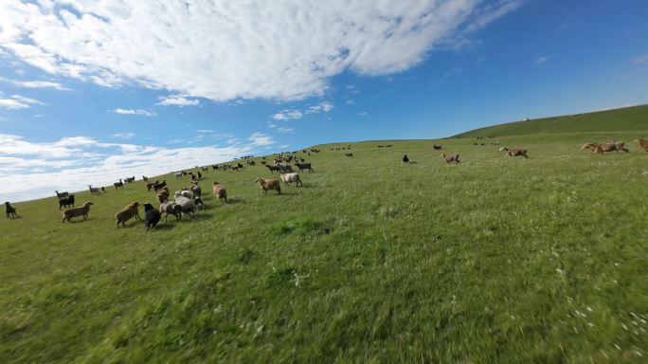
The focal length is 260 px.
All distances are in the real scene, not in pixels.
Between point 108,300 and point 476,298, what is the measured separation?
10.8 metres

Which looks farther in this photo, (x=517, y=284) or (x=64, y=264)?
(x=64, y=264)

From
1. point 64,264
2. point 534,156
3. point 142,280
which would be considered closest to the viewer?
point 142,280

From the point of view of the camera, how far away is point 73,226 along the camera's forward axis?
23.0 meters

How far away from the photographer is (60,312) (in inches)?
316

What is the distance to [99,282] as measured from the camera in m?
9.61

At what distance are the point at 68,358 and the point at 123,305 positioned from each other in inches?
78.2

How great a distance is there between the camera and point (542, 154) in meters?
37.6

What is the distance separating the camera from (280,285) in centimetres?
778

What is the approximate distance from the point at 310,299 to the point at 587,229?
9.39 m

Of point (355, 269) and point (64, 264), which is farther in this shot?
point (64, 264)

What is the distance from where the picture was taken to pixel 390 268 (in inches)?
314

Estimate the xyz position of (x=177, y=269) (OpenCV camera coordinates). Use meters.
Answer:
(-5.57, 3.33, 9.95)

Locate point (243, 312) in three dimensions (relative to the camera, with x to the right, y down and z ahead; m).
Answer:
(-2.11, 3.39, 6.80)

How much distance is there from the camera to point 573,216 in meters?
9.84

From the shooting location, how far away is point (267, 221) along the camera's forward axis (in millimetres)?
14938

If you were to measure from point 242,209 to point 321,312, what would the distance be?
46.8ft

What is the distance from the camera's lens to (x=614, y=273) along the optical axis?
6.41 metres

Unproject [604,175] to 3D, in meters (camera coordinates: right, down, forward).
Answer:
(16.51, -0.36, 15.38)

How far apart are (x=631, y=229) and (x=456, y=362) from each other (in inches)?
332

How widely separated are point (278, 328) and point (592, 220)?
1125 centimetres

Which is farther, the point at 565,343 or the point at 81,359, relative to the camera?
the point at 81,359

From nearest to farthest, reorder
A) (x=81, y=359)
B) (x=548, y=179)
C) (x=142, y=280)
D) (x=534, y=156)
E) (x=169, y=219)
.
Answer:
(x=81, y=359) → (x=142, y=280) → (x=548, y=179) → (x=169, y=219) → (x=534, y=156)
